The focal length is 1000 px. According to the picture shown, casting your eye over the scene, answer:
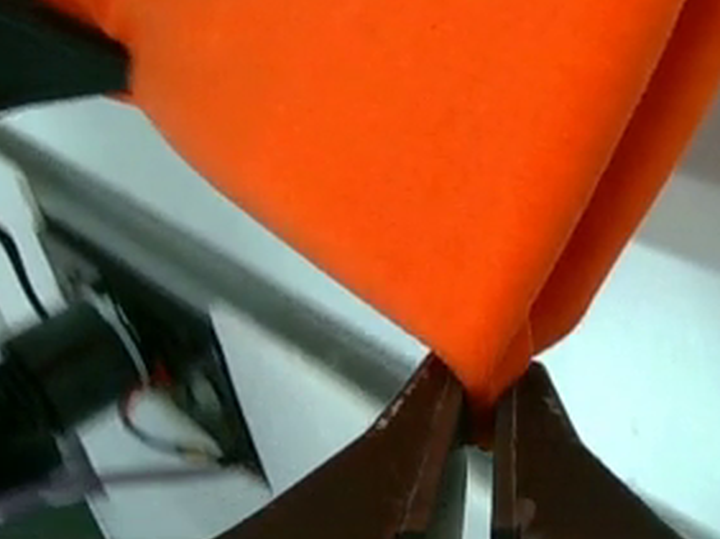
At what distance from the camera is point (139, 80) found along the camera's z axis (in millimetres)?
278

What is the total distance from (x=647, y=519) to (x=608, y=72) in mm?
73

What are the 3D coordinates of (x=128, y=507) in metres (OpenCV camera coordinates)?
(-0.167, 0.175, 0.771)

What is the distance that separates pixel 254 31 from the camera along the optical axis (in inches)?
8.71

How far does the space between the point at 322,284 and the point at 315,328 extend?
0.034 m

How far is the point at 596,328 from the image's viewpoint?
0.256m

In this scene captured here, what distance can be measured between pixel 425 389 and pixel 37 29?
0.639 feet

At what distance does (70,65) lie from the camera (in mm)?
285

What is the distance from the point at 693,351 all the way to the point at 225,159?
0.382ft

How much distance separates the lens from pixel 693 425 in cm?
24.3

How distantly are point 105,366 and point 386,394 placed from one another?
210 millimetres

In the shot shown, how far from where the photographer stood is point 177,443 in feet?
1.973

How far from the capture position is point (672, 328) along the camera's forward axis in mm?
231

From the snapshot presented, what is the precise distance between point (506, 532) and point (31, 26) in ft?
0.770

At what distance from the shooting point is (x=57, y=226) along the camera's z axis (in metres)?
0.600

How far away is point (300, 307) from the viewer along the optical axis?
15.86 inches

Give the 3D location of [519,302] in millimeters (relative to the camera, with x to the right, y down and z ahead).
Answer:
(22, 5, 139)

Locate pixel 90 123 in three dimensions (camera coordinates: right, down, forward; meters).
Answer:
(-0.122, -0.067, 0.488)
